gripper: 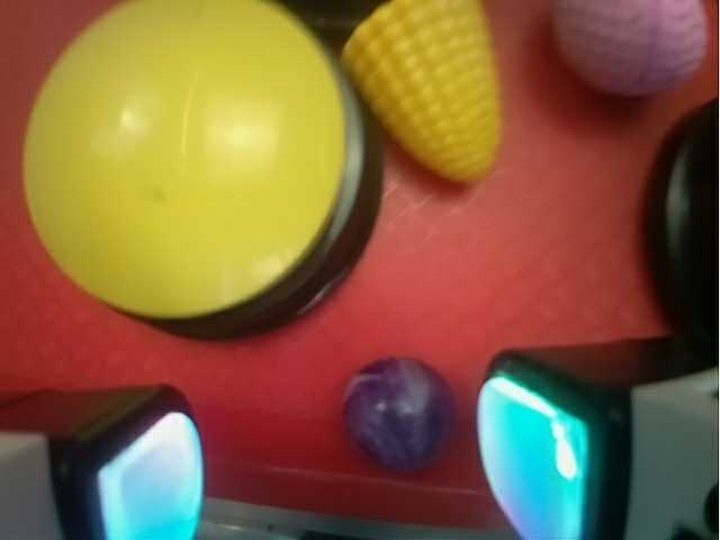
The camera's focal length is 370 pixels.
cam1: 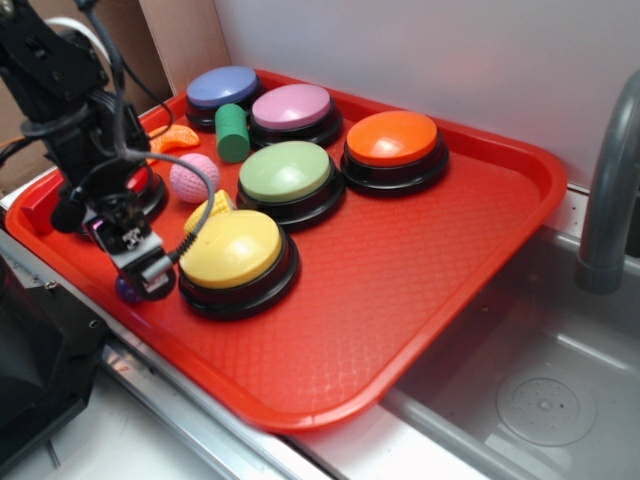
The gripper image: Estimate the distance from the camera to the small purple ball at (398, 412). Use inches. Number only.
3.1

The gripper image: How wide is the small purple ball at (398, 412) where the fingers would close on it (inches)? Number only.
1.0

